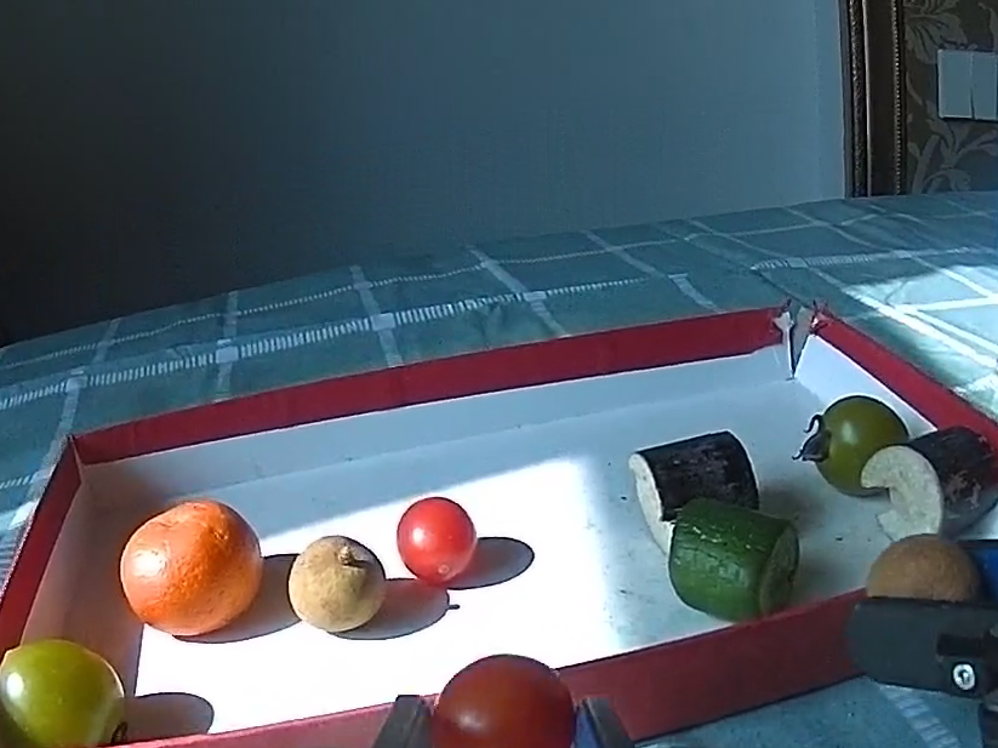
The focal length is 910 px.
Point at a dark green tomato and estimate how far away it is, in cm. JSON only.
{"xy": [862, 438], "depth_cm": 28.7}
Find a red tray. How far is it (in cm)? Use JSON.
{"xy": [338, 723], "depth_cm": 18.6}
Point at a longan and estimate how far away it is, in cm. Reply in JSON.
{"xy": [335, 583], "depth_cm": 24.7}
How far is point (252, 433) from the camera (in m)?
0.345
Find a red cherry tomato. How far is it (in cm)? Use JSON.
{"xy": [438, 538], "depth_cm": 27.0}
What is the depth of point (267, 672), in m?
0.248
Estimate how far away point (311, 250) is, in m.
1.161
